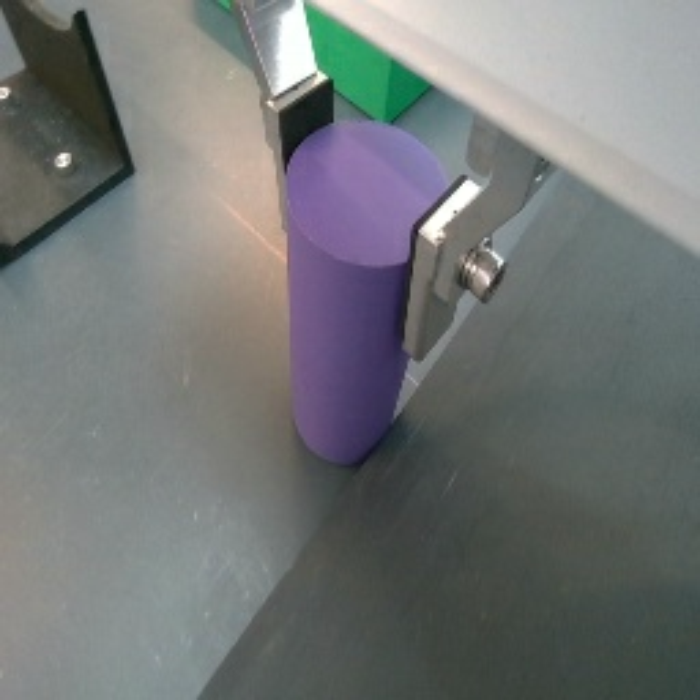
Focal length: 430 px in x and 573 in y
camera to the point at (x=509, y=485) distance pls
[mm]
129
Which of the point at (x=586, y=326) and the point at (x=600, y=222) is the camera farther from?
point at (x=600, y=222)
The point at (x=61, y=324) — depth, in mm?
221
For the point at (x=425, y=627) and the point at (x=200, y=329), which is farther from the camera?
point at (x=200, y=329)
